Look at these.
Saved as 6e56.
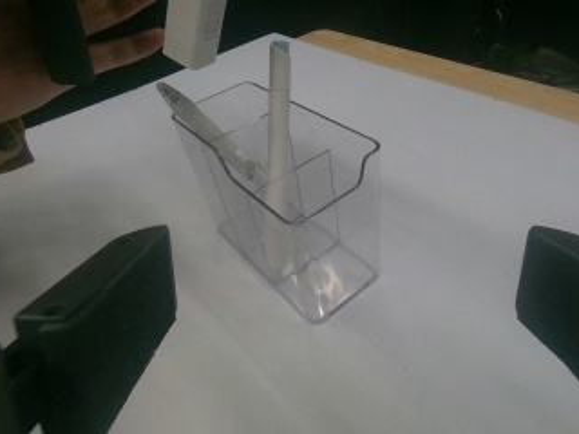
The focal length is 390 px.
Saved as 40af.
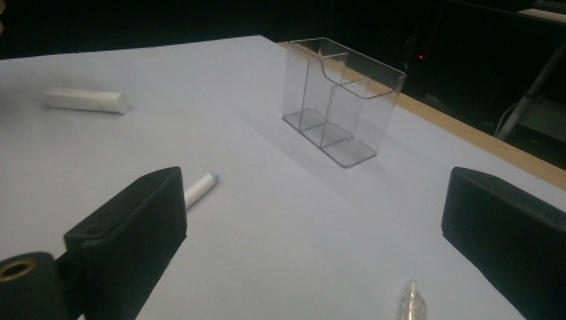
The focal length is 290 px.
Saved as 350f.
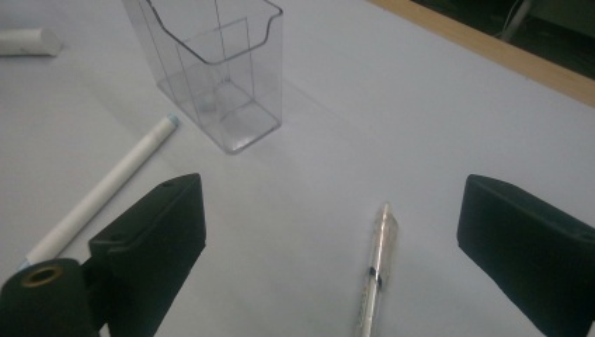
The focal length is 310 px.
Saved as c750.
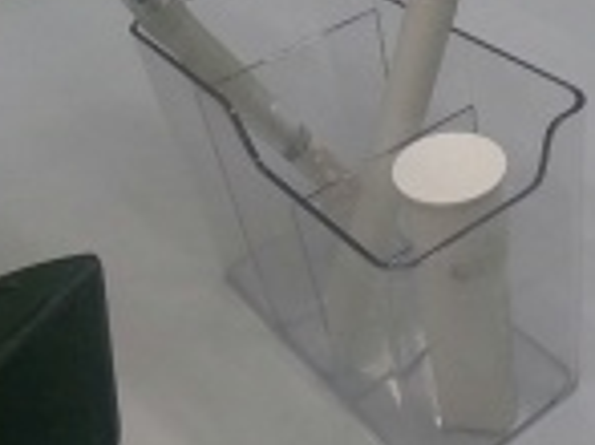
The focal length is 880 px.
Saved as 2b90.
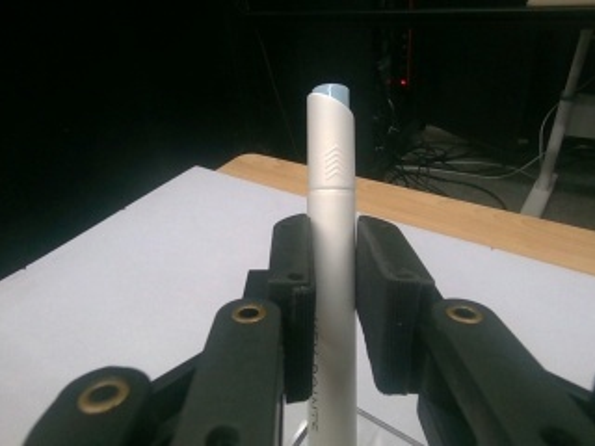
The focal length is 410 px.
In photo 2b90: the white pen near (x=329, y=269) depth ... 9.6 cm.
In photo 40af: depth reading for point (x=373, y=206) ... 28.3 cm.
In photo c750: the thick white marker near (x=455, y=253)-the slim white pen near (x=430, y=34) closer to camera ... The thick white marker.
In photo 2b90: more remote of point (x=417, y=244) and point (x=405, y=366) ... Point (x=417, y=244).
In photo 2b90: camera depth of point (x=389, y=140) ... 190.2 cm.
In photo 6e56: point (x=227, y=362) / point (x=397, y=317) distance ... 10.5 cm.
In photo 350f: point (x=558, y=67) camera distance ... 38.4 cm.
